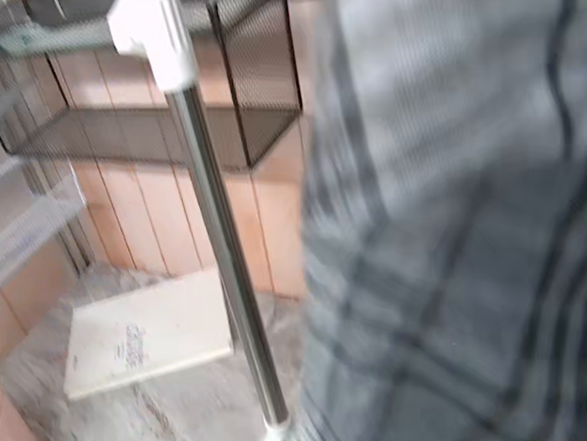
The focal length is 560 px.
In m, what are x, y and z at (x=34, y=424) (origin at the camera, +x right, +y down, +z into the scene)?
(-0.322, 0.235, 0.639)

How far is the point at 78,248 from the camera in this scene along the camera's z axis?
0.85m

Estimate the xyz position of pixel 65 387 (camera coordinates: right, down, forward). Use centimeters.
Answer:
(-29.2, 19.8, 66.8)

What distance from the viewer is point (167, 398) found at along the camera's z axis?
2.107ft

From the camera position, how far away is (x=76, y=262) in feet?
2.80

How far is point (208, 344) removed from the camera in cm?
68.9

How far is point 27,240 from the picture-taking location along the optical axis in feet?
2.30

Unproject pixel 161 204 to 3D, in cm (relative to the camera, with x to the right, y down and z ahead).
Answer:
(-18.5, -1.8, 75.9)

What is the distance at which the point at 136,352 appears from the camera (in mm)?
701

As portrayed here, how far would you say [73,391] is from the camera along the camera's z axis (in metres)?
0.67

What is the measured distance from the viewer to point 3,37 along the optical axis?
576mm

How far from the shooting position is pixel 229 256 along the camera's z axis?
0.40 meters
